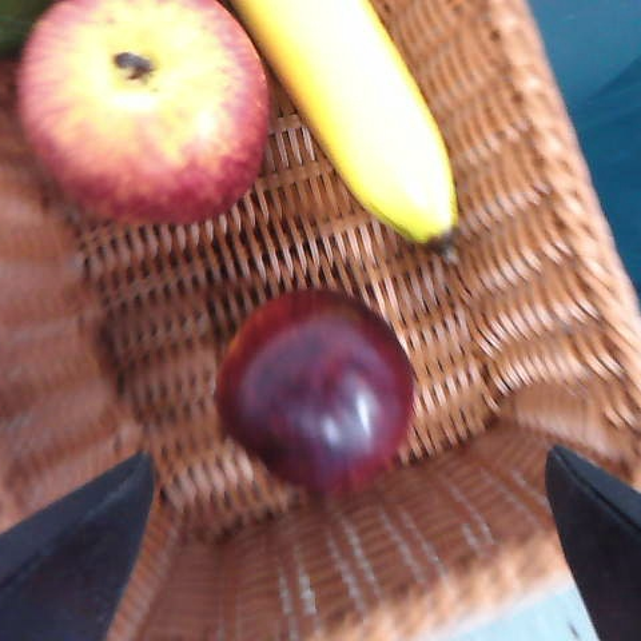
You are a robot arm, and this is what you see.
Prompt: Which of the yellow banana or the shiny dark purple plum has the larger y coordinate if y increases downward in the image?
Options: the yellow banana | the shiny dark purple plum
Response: the shiny dark purple plum

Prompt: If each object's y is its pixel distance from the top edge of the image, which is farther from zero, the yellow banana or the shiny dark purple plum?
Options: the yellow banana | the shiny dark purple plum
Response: the shiny dark purple plum

